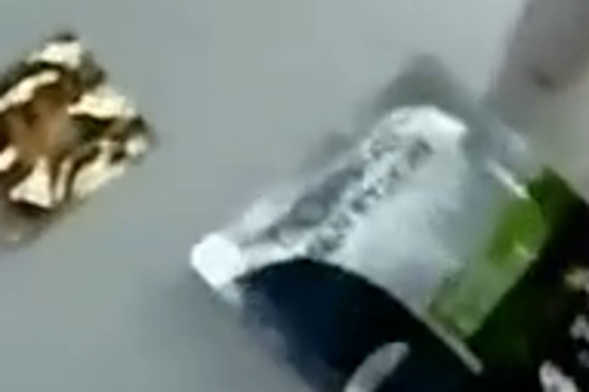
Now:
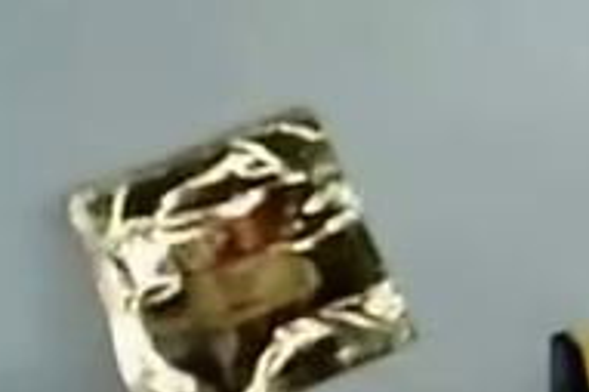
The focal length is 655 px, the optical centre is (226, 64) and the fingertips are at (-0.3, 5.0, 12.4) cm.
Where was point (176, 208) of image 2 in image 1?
[0, 105]
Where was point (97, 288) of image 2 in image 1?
out of view
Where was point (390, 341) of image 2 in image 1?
[144, 147]
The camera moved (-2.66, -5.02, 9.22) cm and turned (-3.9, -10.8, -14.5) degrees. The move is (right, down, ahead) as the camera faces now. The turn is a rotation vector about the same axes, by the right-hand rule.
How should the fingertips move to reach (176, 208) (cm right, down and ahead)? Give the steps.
Same point in image 1: (0, 105)
Lens distortion: small
Without the rotation = (0, 105) rotated by (3.9, 10.8, 14.5) degrees = (133, 20)
Disparity in y = 20 − 208 = -188 px
Pixels from centre = 20 − 64 = -44 px
Depth = (focal length × move down − pixels from centre × move ahead) ÷ disparity = (655 × (-5.02) − (-44) × 9.22) ÷ (-188) = (-3288.1 − (-405.68)) ÷ (-188) = -2882.42 ÷ (-188) = 15.3 cm
Right of the camera = (x − centre x) × depth ÷ focal length = (176 − 226) × 15.3 ÷ 655 = -1.2 cm
Down from the camera = (y − centre y) × depth ÷ focal length = (208 − 64) × 15.3 ÷ 655 = 3.4 cm
From the fingertips = (right, down, depth) − fingertips = (-1.2, 3.4, 15.3) − (-0.3, 5.0, 12.4) = (-0.9, -1.6, 2.9) cm
Between the fingers? no
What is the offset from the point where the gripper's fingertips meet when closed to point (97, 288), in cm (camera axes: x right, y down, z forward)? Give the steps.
Same point in image 1: out of view, so can't triangulate
Depth ≈ 13.9 cm
Right of the camera ≈ -2.9 cm
Down from the camera ≈ 5.0 cm
From the fingertips = (right, down, depth) − fingertips = (-2.9, 5.0, 13.9) − (-0.3, 5.0, 12.4) = (-2.6, 0.0, 1.5) cm
Between the fingers? maybe
